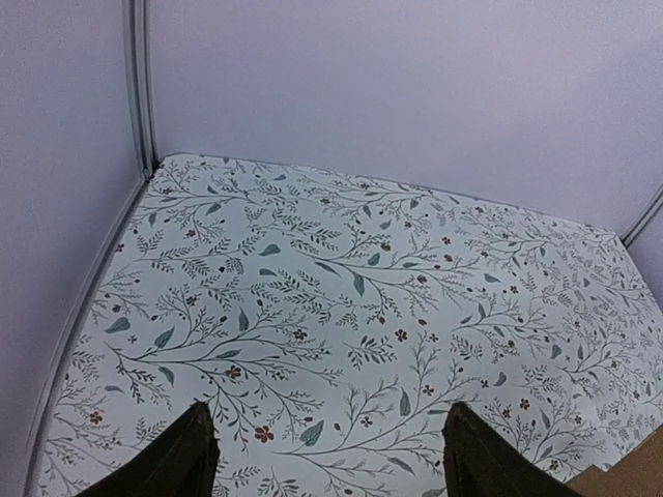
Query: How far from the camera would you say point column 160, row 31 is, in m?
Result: Approximately 0.434 meters.
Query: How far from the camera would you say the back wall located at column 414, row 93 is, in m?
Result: Approximately 0.527 meters.
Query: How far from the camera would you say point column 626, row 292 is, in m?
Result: Approximately 0.584 meters.
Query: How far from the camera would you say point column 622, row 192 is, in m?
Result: Approximately 0.652 meters.
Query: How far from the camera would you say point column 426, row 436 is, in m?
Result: Approximately 0.342 meters.
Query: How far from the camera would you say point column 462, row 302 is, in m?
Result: Approximately 0.484 meters.
